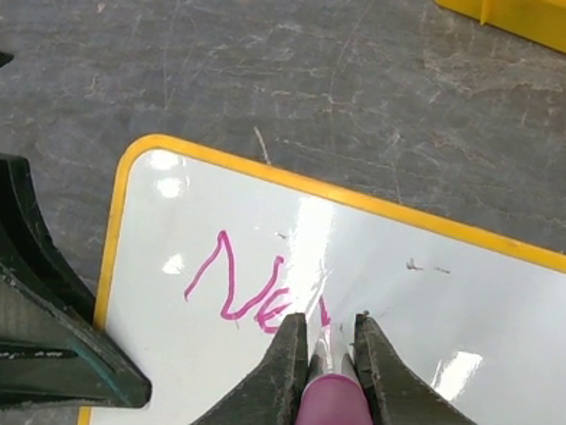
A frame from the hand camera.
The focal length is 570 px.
Which has the lower depth value, pixel (x=131, y=133) or pixel (x=238, y=320)? Answer: Pixel (x=238, y=320).
From the camera, how far is pixel (x=550, y=294)? A rough figure will do. Write numbers in words. Answer: Eighteen centimetres.
Between pixel (x=389, y=261) and pixel (x=39, y=260), which is nearer the lens? Answer: Pixel (x=389, y=261).
For the log: distance between pixel (x=550, y=294) and pixel (x=450, y=180)? A rough figure will do. Write numbers in words. Answer: Nineteen centimetres.
Tell me if pixel (x=320, y=188) is beyond 50 centimetres from the camera. Yes or no? Answer: No.
Quick one: depth of pixel (x=450, y=180)? A rough figure will do. Write numbers in words. Answer: Thirty-six centimetres.
